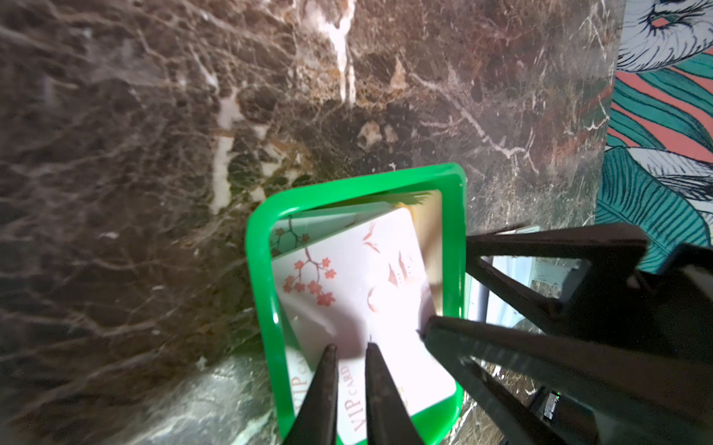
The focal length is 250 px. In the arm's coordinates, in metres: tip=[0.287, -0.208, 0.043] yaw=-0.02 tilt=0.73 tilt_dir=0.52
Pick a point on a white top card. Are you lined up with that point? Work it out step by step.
White top card: pixel (352, 282)
Going straight down, the gripper lands at: (346, 358)
Gap right in the picture ≈ 0.002 m
Gap up in the picture ≈ 0.028 m
Picture right, in the arm's axes = (cos(yaw), sin(yaw)) = (cos(-0.02), sin(-0.02)) = (1.000, -0.020)
Picture up, in the arm's axes = (-sin(yaw), cos(yaw)) = (0.020, 1.000)
Move = gap right × picture right + gap up × picture up = 0.002 × (1.000, -0.020) + 0.028 × (0.020, 1.000) = (0.003, 0.028) m
Goal = tip + move = (0.287, -0.208) + (0.003, 0.028) = (0.290, -0.180) m
Length of the move = √(0.003² + 0.028²) = 0.028 m
Lined up (within 0.02 m)? 0.028 ≥ 0.02, so no
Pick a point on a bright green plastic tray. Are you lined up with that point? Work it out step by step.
Bright green plastic tray: pixel (444, 178)
Going straight down, the gripper lands at: (346, 358)
Gap right in the picture ≈ 0.048 m
Gap up in the picture ≈ 0.063 m
Picture right, in the arm's axes = (cos(yaw), sin(yaw)) = (cos(-0.02), sin(-0.02)) = (1.000, -0.020)
Picture up, in the arm's axes = (-sin(yaw), cos(yaw)) = (0.020, 1.000)
Move = gap right × picture right + gap up × picture up = 0.048 × (1.000, -0.020) + 0.063 × (0.020, 1.000) = (0.049, 0.062) m
Goal = tip + move = (0.287, -0.208) + (0.049, 0.062) = (0.336, -0.146) m
Length of the move = √(0.049² + 0.062²) = 0.079 m
Lined up (within 0.02 m)? 0.079 ≥ 0.02, so no
